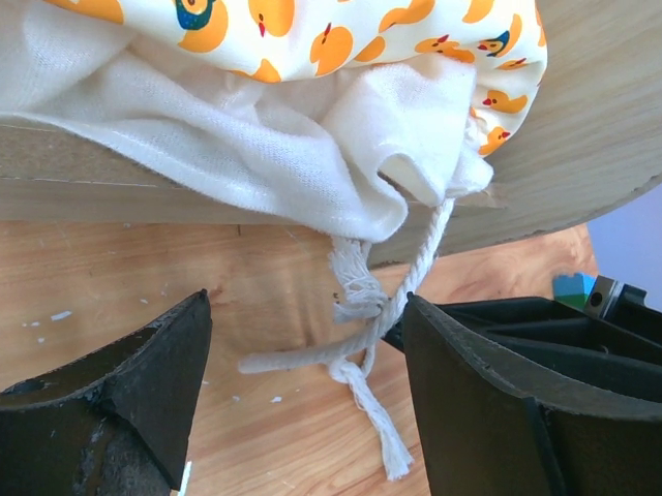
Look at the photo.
Question: The point at <9, 114> is less than 200 mm from camera, true? Write 1 for yes and 0 for no.
Answer: 1

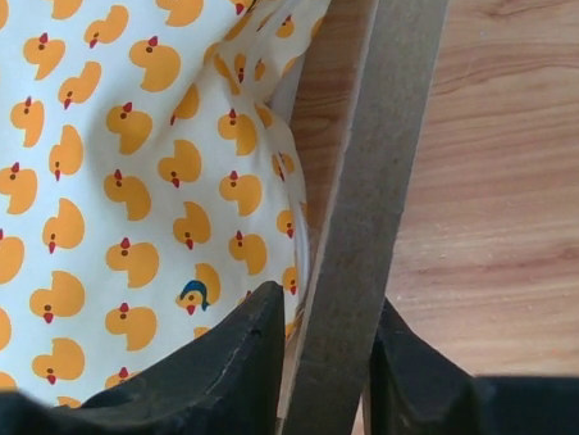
Question: The point at <347, 44> is less than 800 mm from camera, true? Write 1 for yes and 0 for no.
Answer: 1

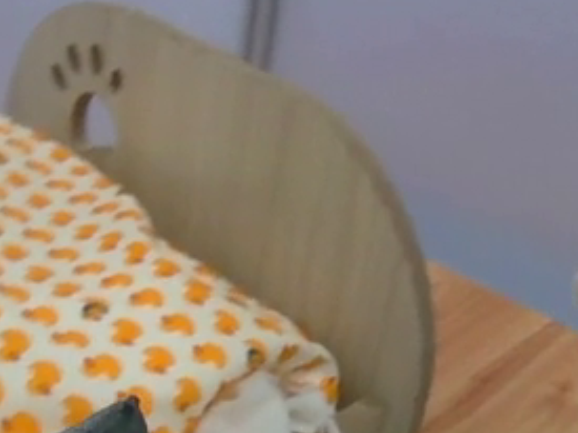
Question: The point at <560, 354> is less than 400 mm from camera, true? Write 1 for yes and 0 for no.
Answer: 0

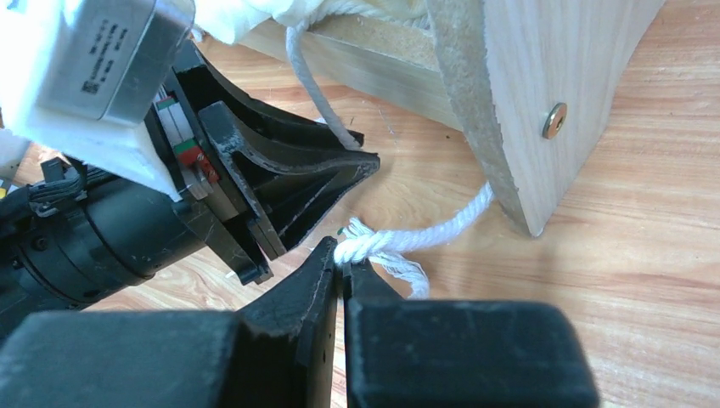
Question: The point at <171, 172> is less than 86 mm from camera, true? Write 1 for yes and 0 for no.
Answer: 0

